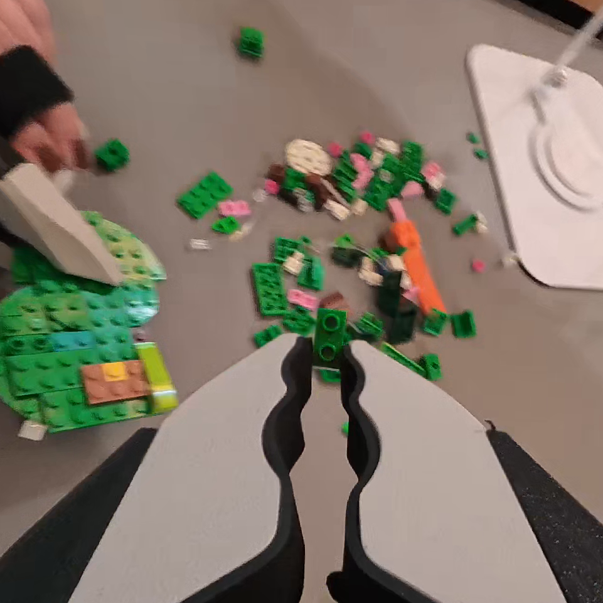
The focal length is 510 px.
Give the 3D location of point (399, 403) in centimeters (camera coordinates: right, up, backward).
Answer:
(2.0, -2.1, -9.8)

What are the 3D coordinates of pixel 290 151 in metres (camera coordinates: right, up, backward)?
(-0.005, 0.092, -0.353)

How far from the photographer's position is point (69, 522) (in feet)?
0.237

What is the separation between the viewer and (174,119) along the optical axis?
1.105 ft

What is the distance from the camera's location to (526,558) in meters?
0.064

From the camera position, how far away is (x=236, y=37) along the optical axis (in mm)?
383

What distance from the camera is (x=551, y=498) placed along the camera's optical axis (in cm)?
7.4

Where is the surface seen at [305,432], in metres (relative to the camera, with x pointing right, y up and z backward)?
(0.003, -0.077, -0.278)

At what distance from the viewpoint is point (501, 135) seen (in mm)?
435

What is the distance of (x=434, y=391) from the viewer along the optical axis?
0.335ft

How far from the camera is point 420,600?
5.9cm

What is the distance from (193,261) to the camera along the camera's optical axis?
0.987 ft
